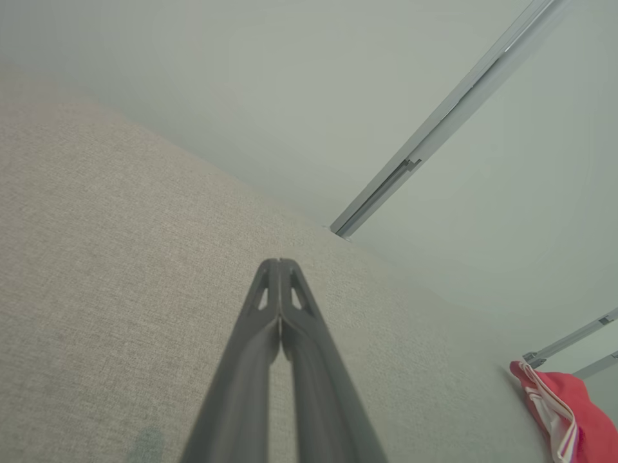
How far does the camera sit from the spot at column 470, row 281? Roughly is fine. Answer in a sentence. The distance from the camera to the spot at column 470, row 281 is 0.99 metres.
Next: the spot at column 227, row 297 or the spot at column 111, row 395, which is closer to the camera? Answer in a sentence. From the camera's viewpoint, the closer of the spot at column 227, row 297 and the spot at column 111, row 395 is the spot at column 111, row 395.
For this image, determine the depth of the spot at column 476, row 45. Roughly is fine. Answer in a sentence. The spot at column 476, row 45 appears at a camera distance of 0.63 metres.
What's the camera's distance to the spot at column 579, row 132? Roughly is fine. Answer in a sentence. The distance between the lens and the spot at column 579, row 132 is 0.74 metres.
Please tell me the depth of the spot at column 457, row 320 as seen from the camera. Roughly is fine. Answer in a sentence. Measured from the camera, the spot at column 457, row 320 is 0.55 metres away.
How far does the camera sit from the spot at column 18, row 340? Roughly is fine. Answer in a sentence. The spot at column 18, row 340 is at a depth of 0.15 metres.
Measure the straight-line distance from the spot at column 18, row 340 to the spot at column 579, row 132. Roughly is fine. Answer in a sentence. The distance from the spot at column 18, row 340 to the spot at column 579, row 132 is 1.01 metres.
